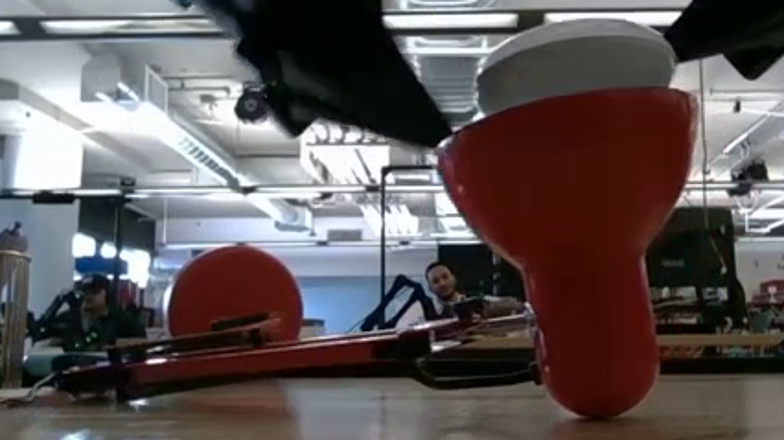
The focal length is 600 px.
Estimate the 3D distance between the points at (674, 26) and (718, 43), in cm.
2.2
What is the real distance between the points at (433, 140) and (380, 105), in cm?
2.9
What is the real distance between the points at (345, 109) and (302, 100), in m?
0.02
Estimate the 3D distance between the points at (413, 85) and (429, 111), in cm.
1.3
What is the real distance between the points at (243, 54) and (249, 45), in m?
0.01
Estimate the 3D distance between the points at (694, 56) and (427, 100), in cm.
13.4
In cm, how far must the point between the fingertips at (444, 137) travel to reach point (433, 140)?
0.9
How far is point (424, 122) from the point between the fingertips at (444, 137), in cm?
1.6
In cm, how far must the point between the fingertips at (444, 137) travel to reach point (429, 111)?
1.7
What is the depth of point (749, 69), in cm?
37.1
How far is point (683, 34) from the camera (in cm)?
28.2
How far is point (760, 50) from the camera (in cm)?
37.1
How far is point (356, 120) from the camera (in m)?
0.28
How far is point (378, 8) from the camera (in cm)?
25.1
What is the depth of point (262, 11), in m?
0.27
